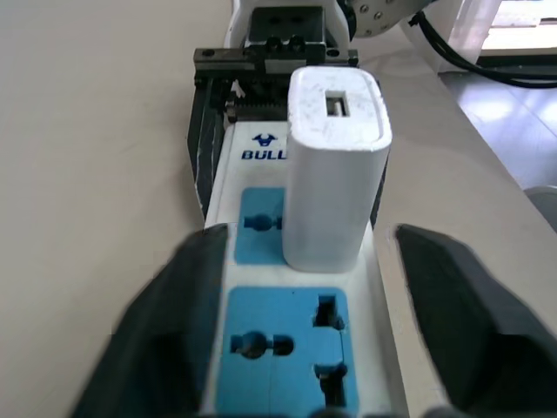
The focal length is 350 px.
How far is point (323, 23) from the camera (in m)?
0.15
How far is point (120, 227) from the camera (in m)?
0.16
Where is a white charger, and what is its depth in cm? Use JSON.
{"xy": [339, 126], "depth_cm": 7.6}
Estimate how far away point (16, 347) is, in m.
0.12
